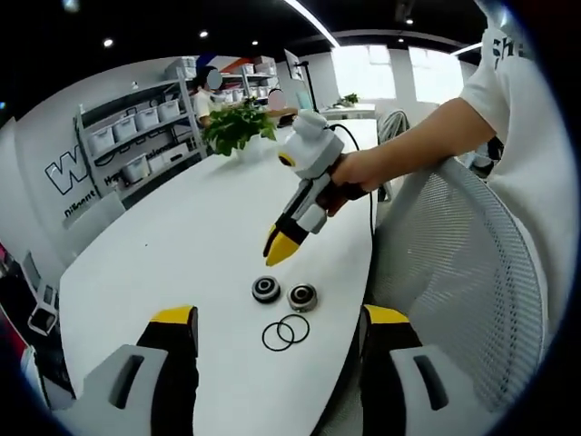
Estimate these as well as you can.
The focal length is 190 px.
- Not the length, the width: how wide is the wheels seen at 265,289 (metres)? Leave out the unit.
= 0.044
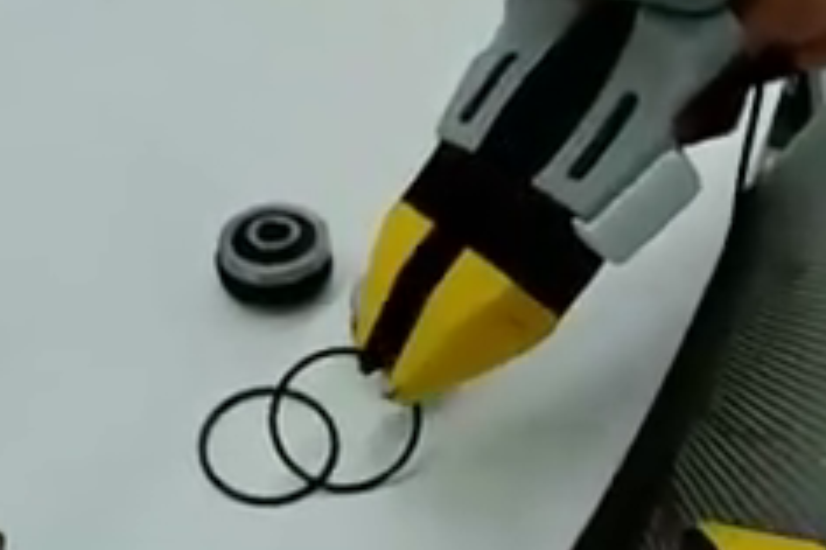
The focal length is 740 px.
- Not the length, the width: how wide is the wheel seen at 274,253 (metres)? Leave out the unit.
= 0.043
